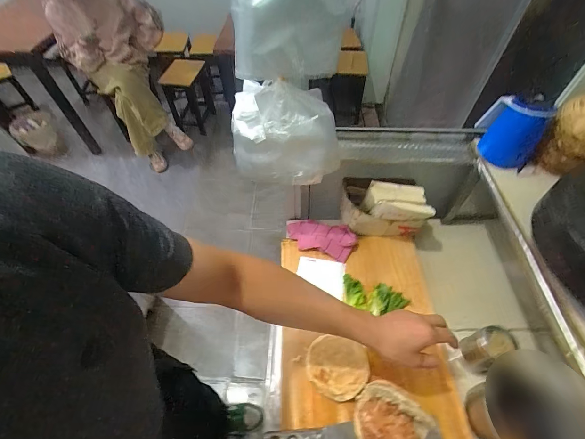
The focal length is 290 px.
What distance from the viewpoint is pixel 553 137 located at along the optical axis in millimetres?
536

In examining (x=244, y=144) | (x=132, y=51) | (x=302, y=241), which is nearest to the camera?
(x=244, y=144)

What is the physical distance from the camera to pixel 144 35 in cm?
222.3

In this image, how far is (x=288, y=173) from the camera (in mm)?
560

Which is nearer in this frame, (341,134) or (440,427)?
(440,427)

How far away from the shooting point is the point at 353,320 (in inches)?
16.81

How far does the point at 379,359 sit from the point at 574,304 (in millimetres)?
319

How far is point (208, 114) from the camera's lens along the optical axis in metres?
2.459

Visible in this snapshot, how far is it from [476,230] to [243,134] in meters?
0.649

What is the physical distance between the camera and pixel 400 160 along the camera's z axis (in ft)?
2.164

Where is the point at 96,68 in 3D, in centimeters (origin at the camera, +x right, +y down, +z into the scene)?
(-130.7, -100.8, 194.9)

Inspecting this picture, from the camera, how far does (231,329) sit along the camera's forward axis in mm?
1441

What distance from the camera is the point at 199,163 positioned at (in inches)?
86.65

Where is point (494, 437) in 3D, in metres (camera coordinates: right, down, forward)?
(0.340, 0.366, 0.490)

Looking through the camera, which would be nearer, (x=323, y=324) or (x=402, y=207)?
(x=323, y=324)

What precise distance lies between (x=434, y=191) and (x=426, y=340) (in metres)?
0.406

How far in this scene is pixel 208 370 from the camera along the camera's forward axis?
1343 millimetres

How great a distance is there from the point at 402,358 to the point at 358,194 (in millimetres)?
438

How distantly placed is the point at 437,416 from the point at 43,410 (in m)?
0.695

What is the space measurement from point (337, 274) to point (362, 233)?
0.129 meters

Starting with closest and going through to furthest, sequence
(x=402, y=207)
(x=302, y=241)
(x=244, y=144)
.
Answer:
(x=244, y=144) < (x=402, y=207) < (x=302, y=241)

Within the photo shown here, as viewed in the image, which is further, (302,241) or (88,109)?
(88,109)

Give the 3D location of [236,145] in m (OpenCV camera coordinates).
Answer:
(-0.107, -0.141, 0.555)
